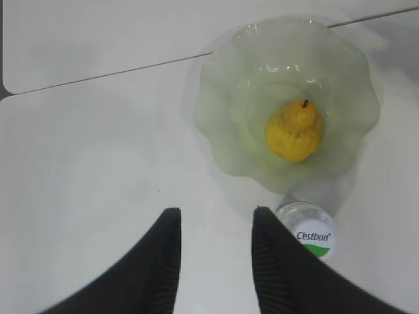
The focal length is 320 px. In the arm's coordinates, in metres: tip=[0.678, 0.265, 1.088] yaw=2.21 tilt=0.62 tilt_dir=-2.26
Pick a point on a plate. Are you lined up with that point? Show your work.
Plate: at (223, 118)
Going straight down, the gripper lands at: (252, 225)
Gap right in the image ≈ -0.034 m
Gap up in the image ≈ 0.140 m
Image right, in the arm's axes = (cos(yaw), sin(yaw)) = (cos(2.21), sin(2.21)) = (-0.597, 0.803)
Image up, in the arm's axes = (-sin(yaw), cos(yaw)) = (-0.803, -0.597)
Move = gap right × image right + gap up × image up = -0.034 × (-0.597, 0.803) + 0.140 × (-0.803, -0.597) = (-0.092, -0.111) m
Goal = tip + move = (0.678, 0.265) + (-0.092, -0.111) = (0.586, 0.154) m
Distance to move = √((-0.092)² + (-0.111)²) = 0.144 m
Lined up (within 0.02 m)? 0.144 ≥ 0.02, so no
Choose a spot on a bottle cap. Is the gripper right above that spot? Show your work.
Bottle cap: at (313, 236)
Going straight down, the gripper lands at: (252, 225)
Gap right in the image ≈ 0.052 m
Gap up in the image ≈ -0.007 m
Image right, in the arm's axes = (cos(yaw), sin(yaw)) = (cos(2.21), sin(2.21)) = (-0.597, 0.803)
Image up, in the arm's axes = (-sin(yaw), cos(yaw)) = (-0.803, -0.597)
Move = gap right × image right + gap up × image up = 0.052 × (-0.597, 0.803) + (-0.007) × (-0.803, -0.597) = (-0.025, 0.046) m
Goal = tip + move = (0.678, 0.265) + (-0.025, 0.046) = (0.653, 0.311) m
Distance to move = √((-0.025)² + 0.046²) = 0.052 m
Lined up (within 0.02 m)? 0.052 ≥ 0.02, so no
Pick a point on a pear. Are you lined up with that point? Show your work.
Pear: at (295, 131)
Going straight down, the gripper lands at: (252, 225)
Gap right in the image ≈ 0.054 m
Gap up in the image ≈ 0.104 m
Image right, in the arm's axes = (cos(yaw), sin(yaw)) = (cos(2.21), sin(2.21)) = (-0.597, 0.803)
Image up, in the arm's axes = (-sin(yaw), cos(yaw)) = (-0.803, -0.597)
Move = gap right × image right + gap up × image up = 0.054 × (-0.597, 0.803) + 0.104 × (-0.803, -0.597) = (-0.116, -0.019) m
Goal = tip + move = (0.678, 0.265) + (-0.116, -0.019) = (0.562, 0.246) m
Distance to move = √((-0.116)² + (-0.019)²) = 0.118 m
Lined up (within 0.02 m)? 0.118 ≥ 0.02, so no
